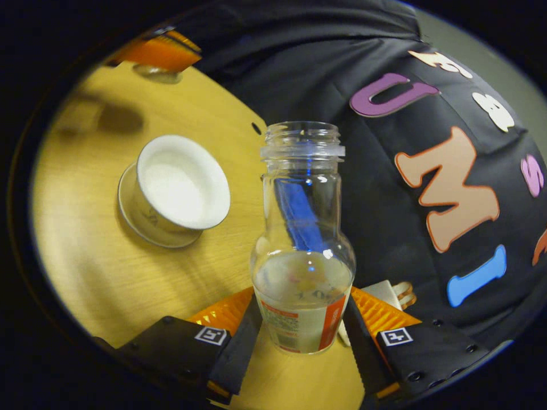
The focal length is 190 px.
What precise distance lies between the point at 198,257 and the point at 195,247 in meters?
0.013

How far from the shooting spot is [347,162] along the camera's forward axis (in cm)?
52.5

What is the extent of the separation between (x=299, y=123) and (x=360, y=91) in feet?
2.098

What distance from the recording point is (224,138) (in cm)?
40.0

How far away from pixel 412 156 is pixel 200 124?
1.884 feet

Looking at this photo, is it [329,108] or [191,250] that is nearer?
[191,250]

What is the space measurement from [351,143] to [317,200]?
0.541 metres

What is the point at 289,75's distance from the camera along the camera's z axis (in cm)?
56.3

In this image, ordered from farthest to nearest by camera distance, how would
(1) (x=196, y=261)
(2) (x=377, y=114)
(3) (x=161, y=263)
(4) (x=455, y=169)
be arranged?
1. (2) (x=377, y=114)
2. (4) (x=455, y=169)
3. (1) (x=196, y=261)
4. (3) (x=161, y=263)

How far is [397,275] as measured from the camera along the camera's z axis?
1.362ft

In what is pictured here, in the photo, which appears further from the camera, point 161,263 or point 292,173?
point 161,263

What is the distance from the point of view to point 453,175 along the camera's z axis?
1.091 ft

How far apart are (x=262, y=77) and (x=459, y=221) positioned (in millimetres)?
917

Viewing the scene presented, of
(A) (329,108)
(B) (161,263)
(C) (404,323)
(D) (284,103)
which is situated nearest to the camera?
(C) (404,323)

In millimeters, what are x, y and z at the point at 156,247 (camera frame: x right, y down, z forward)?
(-125, 47, 157)

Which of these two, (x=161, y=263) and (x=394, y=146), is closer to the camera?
(x=161, y=263)

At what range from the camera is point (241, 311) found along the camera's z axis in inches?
3.83

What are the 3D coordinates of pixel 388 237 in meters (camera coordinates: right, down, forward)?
(0.331, 0.107, 0.442)

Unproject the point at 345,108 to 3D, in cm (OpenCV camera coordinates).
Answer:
(23.4, -39.1, 51.9)

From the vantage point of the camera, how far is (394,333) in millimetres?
51

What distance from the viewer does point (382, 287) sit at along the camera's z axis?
34.2 cm

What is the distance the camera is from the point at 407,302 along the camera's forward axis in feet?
0.949
